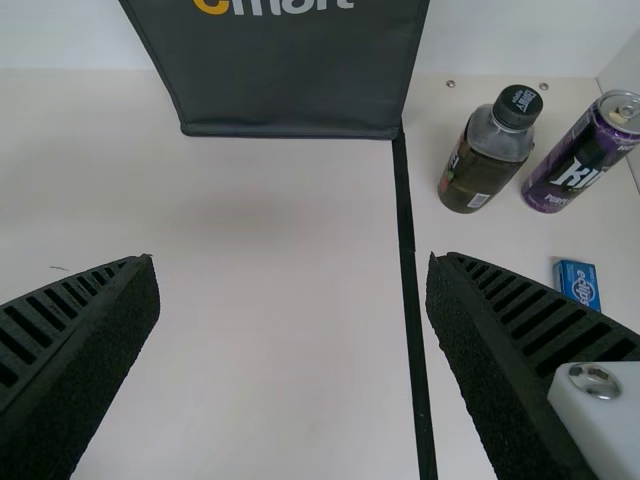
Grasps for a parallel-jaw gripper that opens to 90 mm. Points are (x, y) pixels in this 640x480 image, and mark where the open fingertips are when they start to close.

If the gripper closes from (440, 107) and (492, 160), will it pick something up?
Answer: No

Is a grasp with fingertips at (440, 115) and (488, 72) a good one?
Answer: No

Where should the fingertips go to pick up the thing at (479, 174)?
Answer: [[466, 108], [551, 135]]

